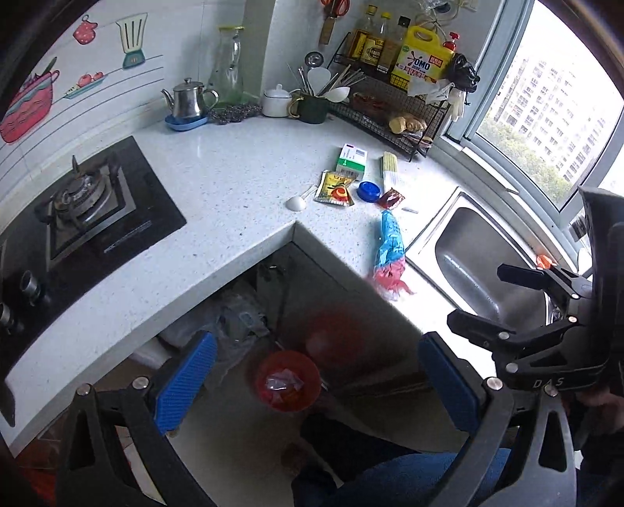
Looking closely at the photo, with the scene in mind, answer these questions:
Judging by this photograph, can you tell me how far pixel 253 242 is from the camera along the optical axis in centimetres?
32.3

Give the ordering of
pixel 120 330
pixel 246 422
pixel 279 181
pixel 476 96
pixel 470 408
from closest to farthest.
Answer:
pixel 470 408 < pixel 120 330 < pixel 279 181 < pixel 476 96 < pixel 246 422

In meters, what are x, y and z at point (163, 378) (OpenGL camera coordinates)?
(-0.056, -0.043, -0.067)

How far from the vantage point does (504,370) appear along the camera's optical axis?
86 mm

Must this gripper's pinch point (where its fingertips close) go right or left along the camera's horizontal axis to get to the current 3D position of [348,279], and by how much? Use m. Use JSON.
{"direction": "right", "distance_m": 0.049}

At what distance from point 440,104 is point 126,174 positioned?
74.4 cm

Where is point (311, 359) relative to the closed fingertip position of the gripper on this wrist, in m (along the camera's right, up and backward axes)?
(-0.014, -0.300, -0.638)

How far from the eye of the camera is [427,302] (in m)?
0.324

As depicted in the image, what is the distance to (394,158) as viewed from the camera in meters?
0.508

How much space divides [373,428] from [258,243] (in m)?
0.986

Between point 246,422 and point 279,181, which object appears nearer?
point 279,181

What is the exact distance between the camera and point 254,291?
2.384 ft

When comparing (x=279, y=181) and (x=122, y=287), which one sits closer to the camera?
(x=122, y=287)

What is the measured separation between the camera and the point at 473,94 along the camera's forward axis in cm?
47.4

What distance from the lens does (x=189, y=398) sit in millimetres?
77

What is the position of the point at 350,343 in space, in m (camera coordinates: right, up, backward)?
(0.075, -0.176, -0.491)

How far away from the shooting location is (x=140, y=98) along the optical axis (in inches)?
15.75

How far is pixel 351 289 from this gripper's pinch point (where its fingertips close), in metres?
0.233

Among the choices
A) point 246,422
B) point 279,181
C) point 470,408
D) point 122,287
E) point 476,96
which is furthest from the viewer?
point 246,422

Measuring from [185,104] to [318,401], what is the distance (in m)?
1.149

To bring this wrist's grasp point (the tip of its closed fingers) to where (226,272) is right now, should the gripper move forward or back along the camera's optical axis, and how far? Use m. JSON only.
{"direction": "forward", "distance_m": 0.179}

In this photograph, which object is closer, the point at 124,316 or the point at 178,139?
the point at 124,316

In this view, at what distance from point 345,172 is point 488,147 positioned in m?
0.563

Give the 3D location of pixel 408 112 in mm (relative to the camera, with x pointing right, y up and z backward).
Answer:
(292, 464, -598)

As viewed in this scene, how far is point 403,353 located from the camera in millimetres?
363

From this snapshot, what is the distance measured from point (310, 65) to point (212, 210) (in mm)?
556

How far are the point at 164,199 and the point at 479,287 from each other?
2.788 ft
